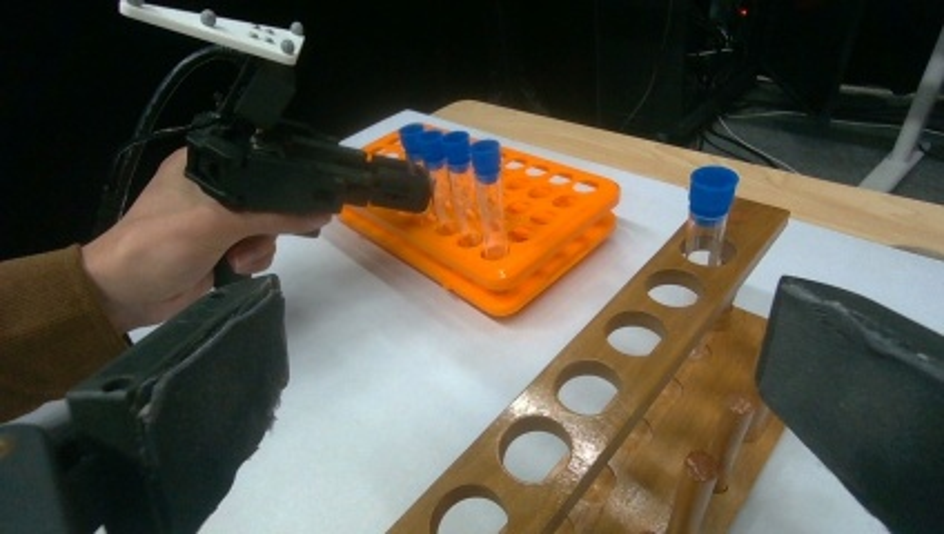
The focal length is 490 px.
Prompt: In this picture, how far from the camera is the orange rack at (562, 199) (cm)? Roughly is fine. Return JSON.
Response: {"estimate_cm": 33}

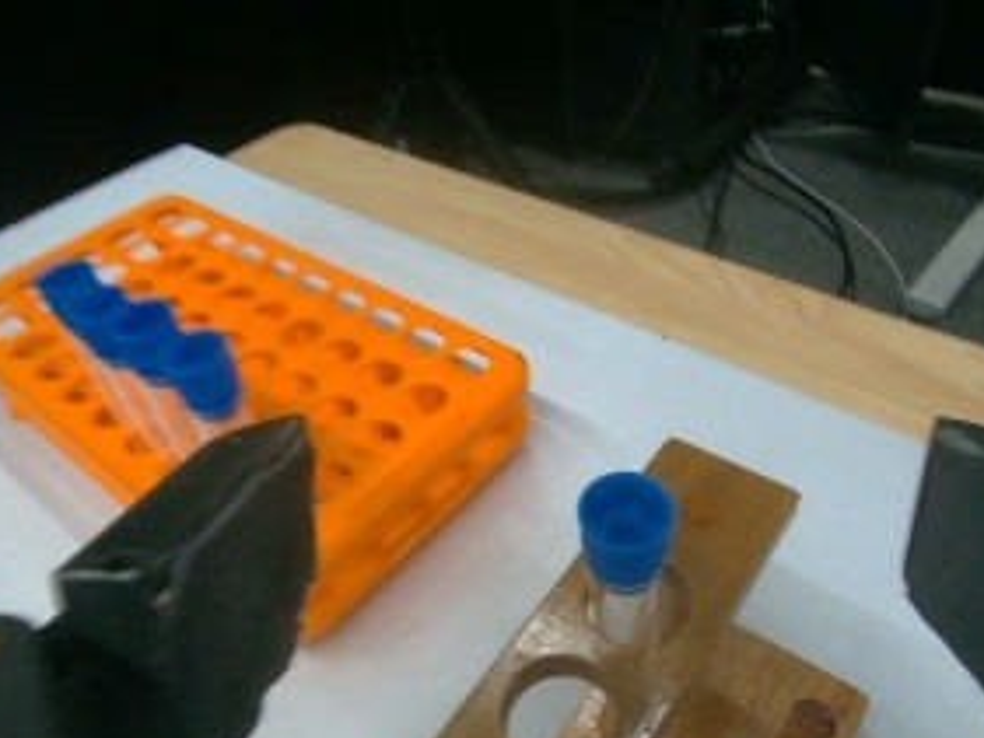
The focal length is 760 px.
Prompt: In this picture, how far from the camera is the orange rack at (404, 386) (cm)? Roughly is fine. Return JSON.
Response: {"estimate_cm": 27}

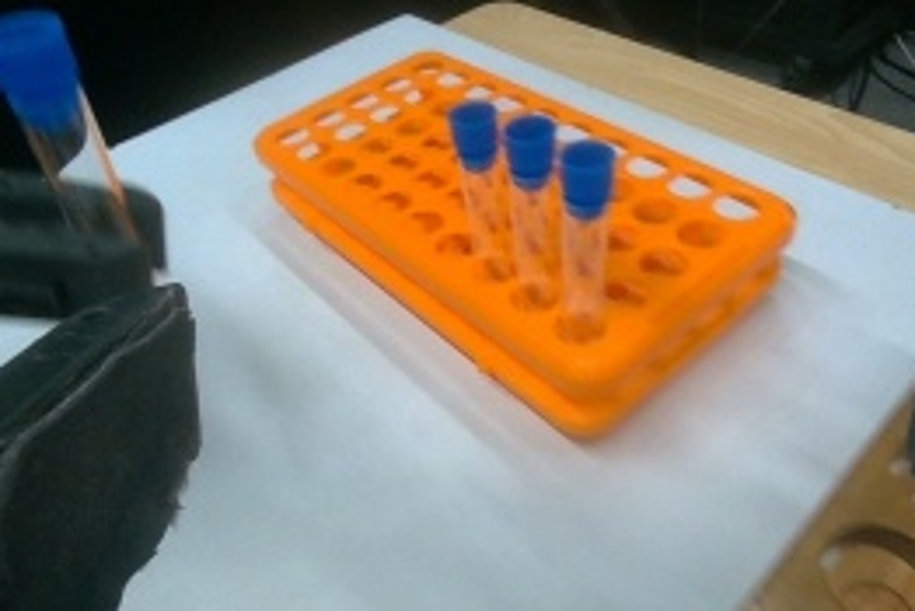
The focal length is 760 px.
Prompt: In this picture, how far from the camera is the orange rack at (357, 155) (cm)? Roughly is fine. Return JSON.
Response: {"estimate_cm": 37}

